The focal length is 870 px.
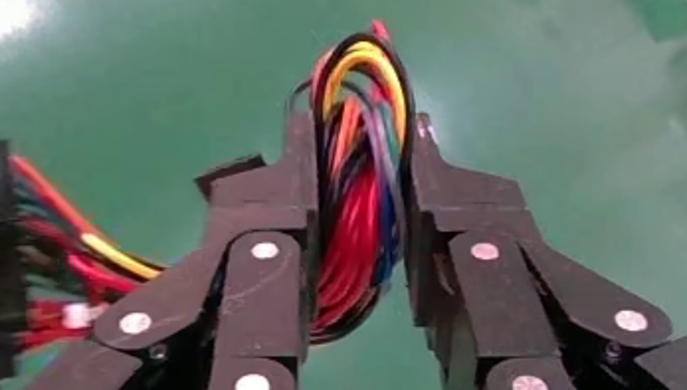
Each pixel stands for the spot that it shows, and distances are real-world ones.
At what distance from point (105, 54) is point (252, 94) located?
1.238ft

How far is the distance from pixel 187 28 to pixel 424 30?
3.217ft

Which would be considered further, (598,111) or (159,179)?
(598,111)

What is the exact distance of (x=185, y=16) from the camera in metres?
1.871

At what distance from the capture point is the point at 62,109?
1526 mm

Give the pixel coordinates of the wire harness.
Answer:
(359,175)

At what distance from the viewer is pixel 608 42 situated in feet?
12.498

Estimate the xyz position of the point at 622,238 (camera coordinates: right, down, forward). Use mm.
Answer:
(955, 146, 3035)

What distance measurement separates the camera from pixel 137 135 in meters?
1.633

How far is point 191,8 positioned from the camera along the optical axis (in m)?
1.899

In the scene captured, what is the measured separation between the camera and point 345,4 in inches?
93.14

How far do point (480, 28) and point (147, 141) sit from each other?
5.216 feet

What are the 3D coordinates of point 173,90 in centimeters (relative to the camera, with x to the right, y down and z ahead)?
(-35.1, -21.6, 175.3)

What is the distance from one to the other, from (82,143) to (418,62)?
1245mm

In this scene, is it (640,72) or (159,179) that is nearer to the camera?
(159,179)

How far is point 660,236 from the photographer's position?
328.2 centimetres

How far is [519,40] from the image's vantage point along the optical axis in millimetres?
3107
